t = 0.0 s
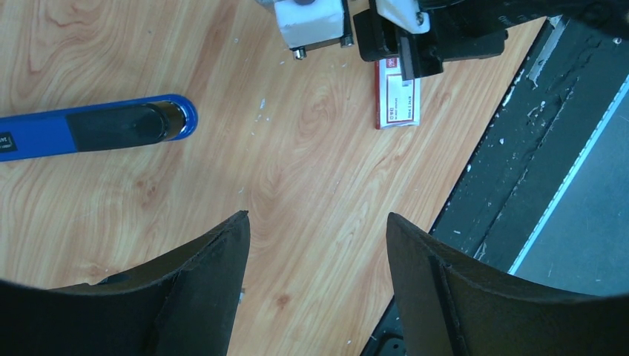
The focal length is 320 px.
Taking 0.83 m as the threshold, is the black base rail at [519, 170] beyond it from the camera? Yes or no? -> No.
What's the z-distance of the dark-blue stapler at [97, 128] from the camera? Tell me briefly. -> 0.206 m, roughly.
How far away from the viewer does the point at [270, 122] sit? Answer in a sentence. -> It's roughly 0.282 m from the lens.
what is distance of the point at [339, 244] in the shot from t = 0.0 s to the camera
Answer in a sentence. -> The camera is 0.327 m from the point at [339, 244] in the shot from t = 0.0 s.
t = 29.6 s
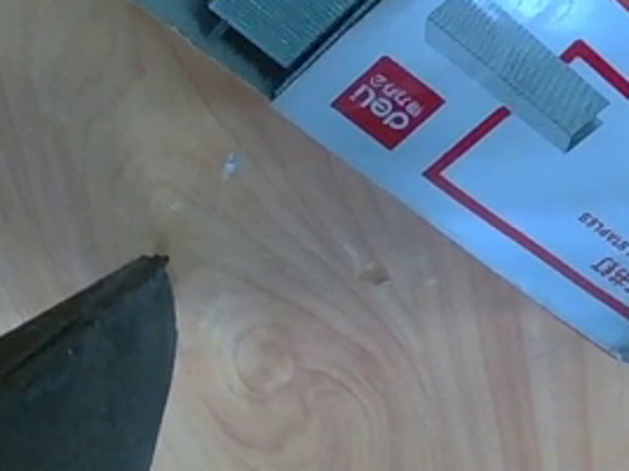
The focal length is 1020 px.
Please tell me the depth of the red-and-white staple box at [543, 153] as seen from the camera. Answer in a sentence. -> I'd estimate 0.123 m.
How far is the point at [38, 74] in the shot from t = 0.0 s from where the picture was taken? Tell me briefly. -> 0.238 m from the camera.
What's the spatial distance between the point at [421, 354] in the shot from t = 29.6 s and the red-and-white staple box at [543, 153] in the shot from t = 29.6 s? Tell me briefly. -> Looks like 0.052 m.
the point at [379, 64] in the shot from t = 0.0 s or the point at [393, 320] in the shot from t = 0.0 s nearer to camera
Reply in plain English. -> The point at [379, 64] in the shot from t = 0.0 s, I think.
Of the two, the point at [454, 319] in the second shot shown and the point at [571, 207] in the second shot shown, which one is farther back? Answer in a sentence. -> The point at [454, 319] in the second shot shown, it's more distant.
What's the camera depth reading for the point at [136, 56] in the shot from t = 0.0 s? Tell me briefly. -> Around 0.248 m.
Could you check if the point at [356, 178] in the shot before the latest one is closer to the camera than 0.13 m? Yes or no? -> No.
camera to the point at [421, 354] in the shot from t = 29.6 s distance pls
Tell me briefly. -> 0.165 m.
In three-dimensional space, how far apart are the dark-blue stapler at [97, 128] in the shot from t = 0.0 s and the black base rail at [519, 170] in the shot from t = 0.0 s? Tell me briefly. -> approx 0.384 m
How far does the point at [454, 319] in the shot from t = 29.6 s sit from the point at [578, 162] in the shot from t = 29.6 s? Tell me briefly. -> Roughly 0.043 m in a straight line.
